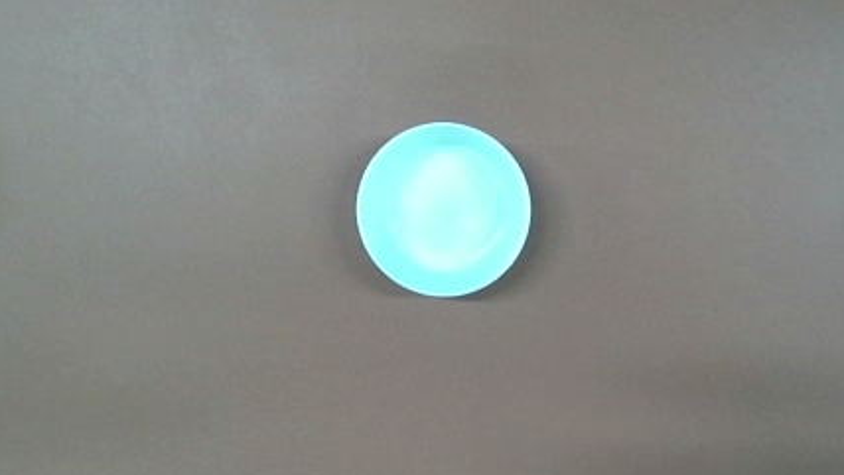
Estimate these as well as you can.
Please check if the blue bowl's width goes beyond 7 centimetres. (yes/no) Yes
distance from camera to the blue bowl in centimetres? 56.3 centimetres
